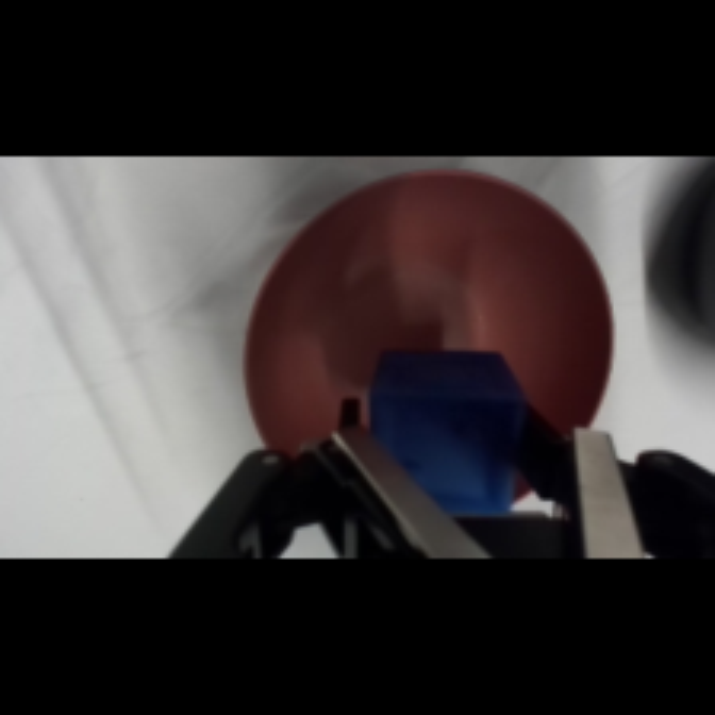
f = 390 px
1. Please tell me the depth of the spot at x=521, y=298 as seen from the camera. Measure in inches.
8.6 in
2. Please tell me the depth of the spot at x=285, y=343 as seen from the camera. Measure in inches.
8.1 in
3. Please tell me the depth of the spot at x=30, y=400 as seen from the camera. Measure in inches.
9.0 in
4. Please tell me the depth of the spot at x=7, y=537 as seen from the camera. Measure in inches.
9.8 in
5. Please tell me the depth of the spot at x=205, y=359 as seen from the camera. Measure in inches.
9.0 in
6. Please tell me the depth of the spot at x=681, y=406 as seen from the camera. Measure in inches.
10.4 in
